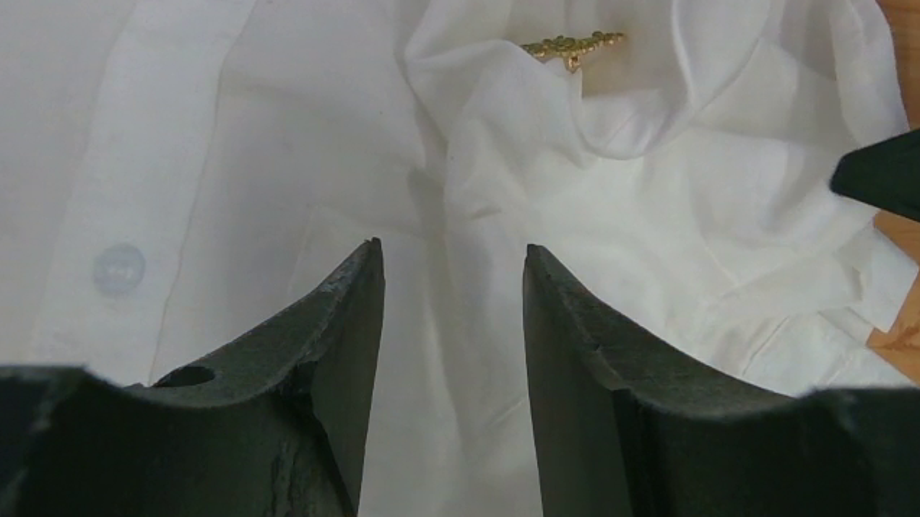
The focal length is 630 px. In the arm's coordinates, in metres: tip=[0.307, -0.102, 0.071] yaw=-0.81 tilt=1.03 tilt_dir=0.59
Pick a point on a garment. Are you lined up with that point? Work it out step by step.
Garment: pixel (189, 81)
Spot straight below the gripper: (415, 257)
Error right in the image ≈ -0.066 m
Error up in the image ≈ 0.047 m
Image right, in the arm's axes = (cos(yaw), sin(yaw)) = (cos(-0.81), sin(-0.81)) = (0.689, -0.724)
Image up, in the arm's axes = (-sin(yaw), cos(yaw)) = (0.724, 0.689)
Move = error right × image right + error up × image up = -0.066 × (0.689, -0.724) + 0.047 × (0.724, 0.689) = (-0.011, 0.080) m
Goal = tip + move = (0.307, -0.102) + (-0.011, 0.080) = (0.296, -0.022) m
Distance to move = √((-0.011)² + 0.080²) = 0.081 m
Lined up (within 0.02 m)? 0.081 ≥ 0.02, so no
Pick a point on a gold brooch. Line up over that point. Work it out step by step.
Gold brooch: pixel (563, 48)
Spot straight below the gripper: (415, 257)
Error right in the image ≈ 0.046 m
Error up in the image ≈ 0.067 m
Image right, in the arm's axes = (cos(yaw), sin(yaw)) = (cos(-0.81), sin(-0.81)) = (0.689, -0.724)
Image up, in the arm's axes = (-sin(yaw), cos(yaw)) = (0.724, 0.689)
Move = error right × image right + error up × image up = 0.046 × (0.689, -0.724) + 0.067 × (0.724, 0.689) = (0.080, 0.013) m
Goal = tip + move = (0.307, -0.102) + (0.080, 0.013) = (0.387, -0.089) m
Distance to move = √(0.080² + 0.013²) = 0.081 m
Lined up to begin with (within 0.02 m)? 0.081 ≥ 0.02, so no
